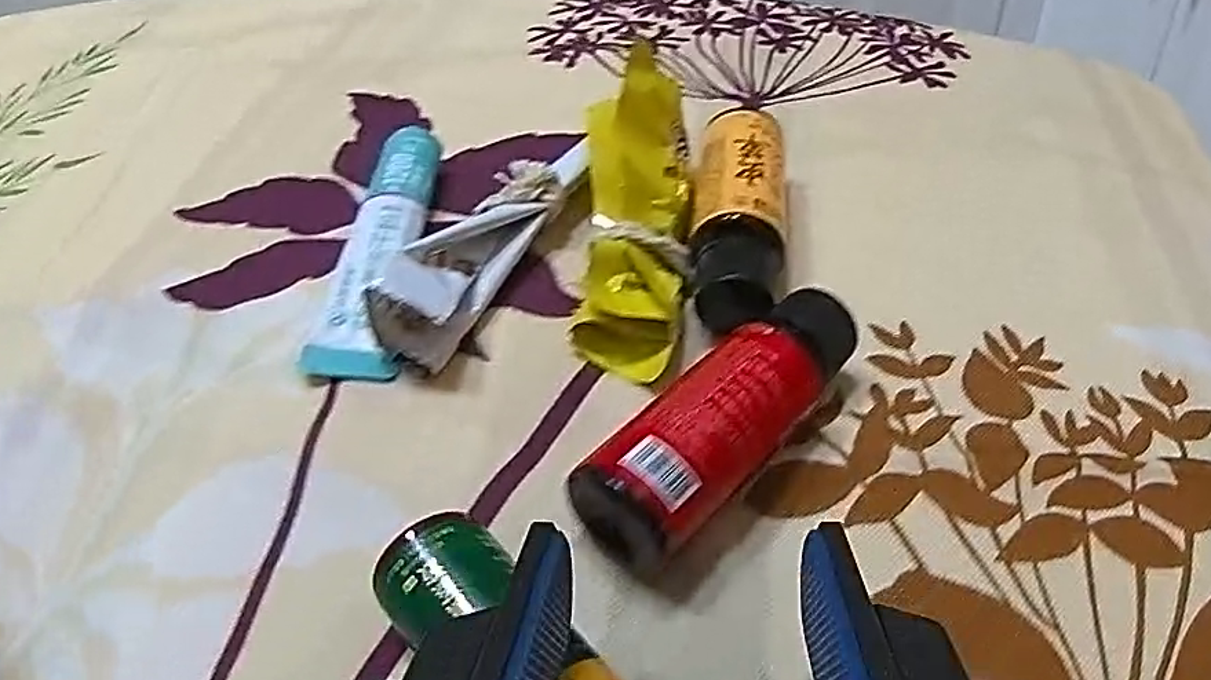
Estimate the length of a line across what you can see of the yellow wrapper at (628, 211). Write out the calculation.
Actual size ≈ 2.3 cm
Endpoints: (592, 209), (684, 216)
Size in the image = √((684 - 592)² + (216 - 209)²) = 92 px
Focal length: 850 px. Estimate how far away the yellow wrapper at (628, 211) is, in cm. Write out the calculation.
Depth = focal length × actual size / size in the image = 850 × 2.3 / 92 = 21.2 cm
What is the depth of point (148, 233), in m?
0.23
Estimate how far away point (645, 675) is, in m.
0.14
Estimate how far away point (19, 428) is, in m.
0.17
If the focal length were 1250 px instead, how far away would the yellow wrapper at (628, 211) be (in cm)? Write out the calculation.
Depth = focal length × actual size / size in the image = 1250 × 2.3 / 92 = 31.2 cm
